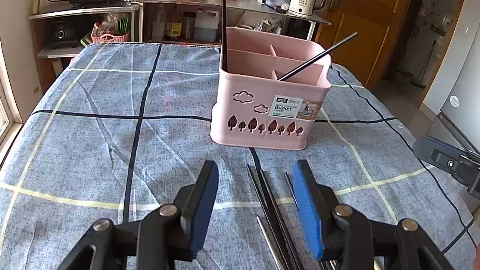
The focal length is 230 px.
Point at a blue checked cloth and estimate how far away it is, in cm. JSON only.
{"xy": [82, 149], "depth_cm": 23.6}
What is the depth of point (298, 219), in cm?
23.5
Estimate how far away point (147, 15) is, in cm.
114.2
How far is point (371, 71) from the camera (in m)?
1.775
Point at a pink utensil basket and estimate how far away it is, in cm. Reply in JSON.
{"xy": [269, 112], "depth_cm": 29.6}
